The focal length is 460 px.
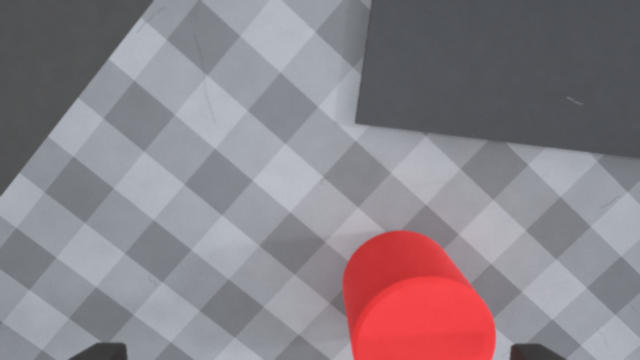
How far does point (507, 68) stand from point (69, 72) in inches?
5.31

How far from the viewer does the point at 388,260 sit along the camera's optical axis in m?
0.133

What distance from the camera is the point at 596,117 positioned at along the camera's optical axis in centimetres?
14.3

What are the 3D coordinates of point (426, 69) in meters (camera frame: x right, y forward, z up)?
(0.032, 0.139, 0.034)

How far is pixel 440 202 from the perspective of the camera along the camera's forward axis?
153 mm

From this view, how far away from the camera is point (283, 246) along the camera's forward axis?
15.5 centimetres

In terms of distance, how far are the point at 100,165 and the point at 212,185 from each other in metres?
0.036

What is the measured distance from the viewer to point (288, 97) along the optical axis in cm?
14.4

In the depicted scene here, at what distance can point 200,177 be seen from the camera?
0.150 meters

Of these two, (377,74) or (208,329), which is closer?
(377,74)

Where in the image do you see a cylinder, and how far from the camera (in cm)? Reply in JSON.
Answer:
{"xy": [413, 303], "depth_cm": 11.9}

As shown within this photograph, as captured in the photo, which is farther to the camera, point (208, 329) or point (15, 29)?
point (208, 329)

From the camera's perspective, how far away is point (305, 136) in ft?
0.483

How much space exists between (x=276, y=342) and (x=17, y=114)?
0.114 meters

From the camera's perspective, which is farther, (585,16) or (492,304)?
(492,304)

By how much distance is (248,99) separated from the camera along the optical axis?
144 millimetres

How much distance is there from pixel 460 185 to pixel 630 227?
2.43 inches

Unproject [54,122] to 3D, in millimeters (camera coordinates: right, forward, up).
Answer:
(-84, 145, 18)
